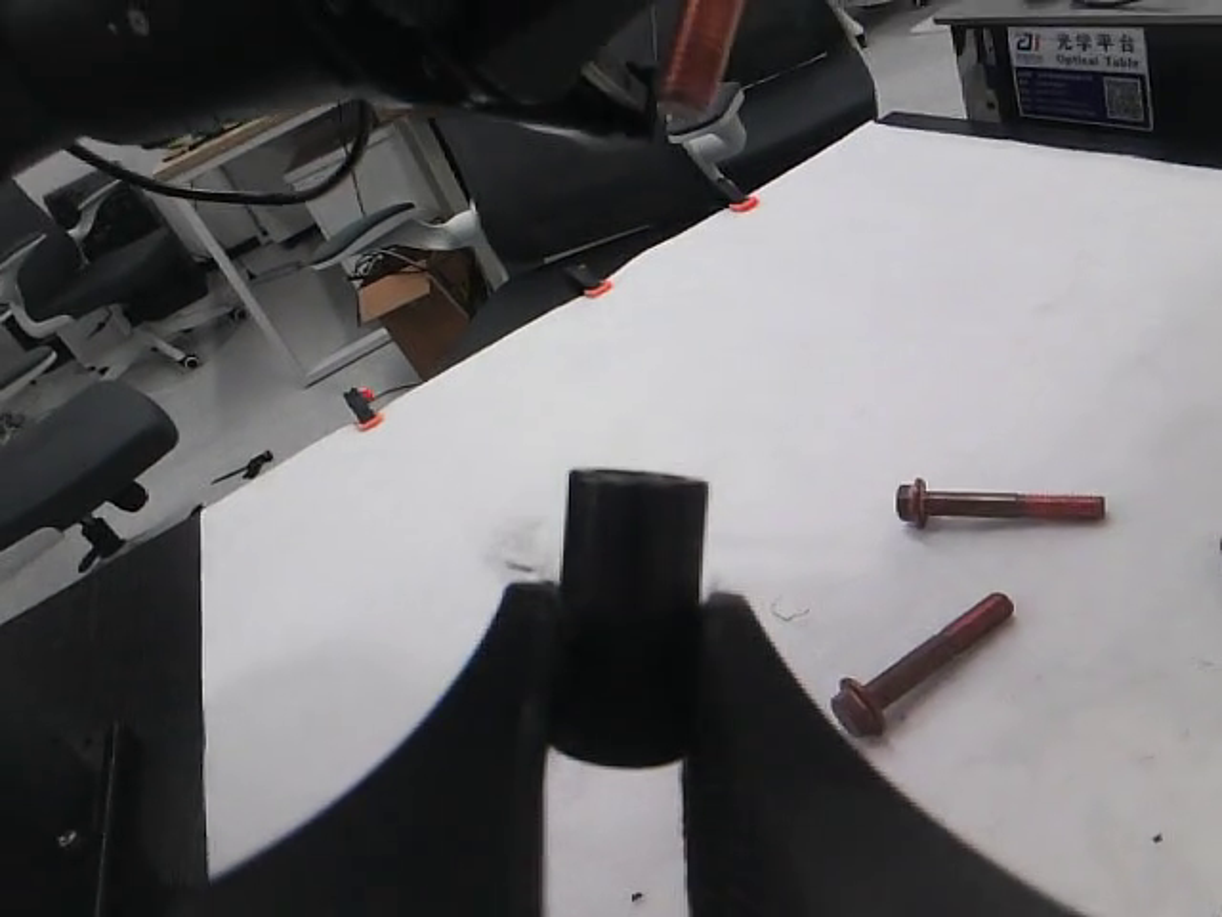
**Question:** In the real world, how wide is the black sleeve? Reply in plain English.
**Answer:** Maybe 1.6 centimetres.

**Question:** What is the depth value of the black sleeve? Reply in plain English.
**Answer:** 11.0 centimetres.

**Question:** What's the overall length of the black sleeve? Reply in plain English.
**Answer:** It measures roughly 3.4 centimetres.

